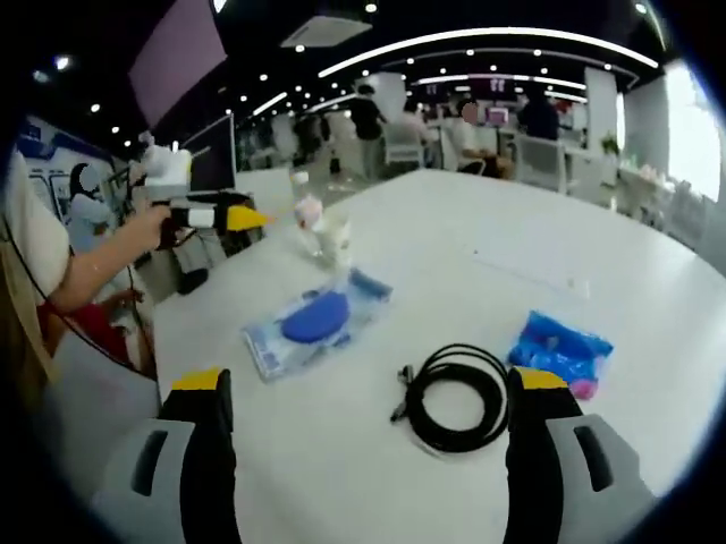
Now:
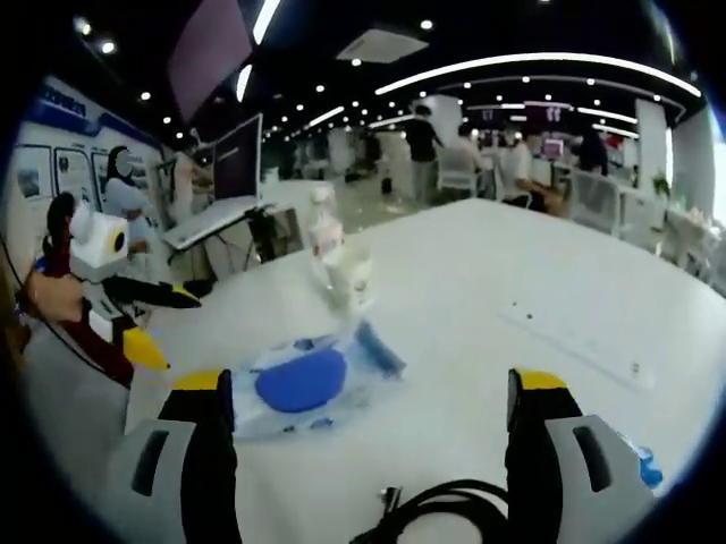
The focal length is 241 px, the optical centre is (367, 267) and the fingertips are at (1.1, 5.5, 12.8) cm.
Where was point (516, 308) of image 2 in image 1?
[478, 254]
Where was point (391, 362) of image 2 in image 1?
[382, 290]
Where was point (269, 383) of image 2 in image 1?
[293, 325]
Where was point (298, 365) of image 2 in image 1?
[312, 307]
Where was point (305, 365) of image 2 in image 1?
[317, 306]
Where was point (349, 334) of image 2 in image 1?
[343, 280]
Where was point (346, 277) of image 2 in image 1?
[333, 238]
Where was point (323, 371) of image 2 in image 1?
[332, 306]
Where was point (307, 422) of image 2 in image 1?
[332, 340]
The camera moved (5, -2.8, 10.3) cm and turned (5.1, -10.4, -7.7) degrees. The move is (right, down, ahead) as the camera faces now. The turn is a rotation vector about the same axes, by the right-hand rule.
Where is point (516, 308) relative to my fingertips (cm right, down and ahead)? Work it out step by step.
In image 1: (478, 254)
Lens distortion: too large to triangulate
Depth: about 29.8 cm
Right of the camera: about 21.7 cm
Down from the camera: about 6.1 cm
From the fingertips = (right, down, depth) - fingertips = (21.7, 6.1, 29.8) - (1.1, 5.5, 12.8) = (20.6, 0.6, 17.0) cm
If I closed now, would that point be between the fingertips? no
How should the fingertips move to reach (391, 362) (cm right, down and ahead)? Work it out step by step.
In image 1: (382, 290)
Lens distortion: too large to triangulate
Depth: about 22.7 cm
Right of the camera: about 2.4 cm
Down from the camera: about 9.6 cm
From the fingertips = (right, down, depth) - fingertips = (2.4, 9.6, 22.7) - (1.1, 5.5, 12.8) = (1.3, 4.1, 9.9) cm
If I closed now, would that point be between the fingertips? no
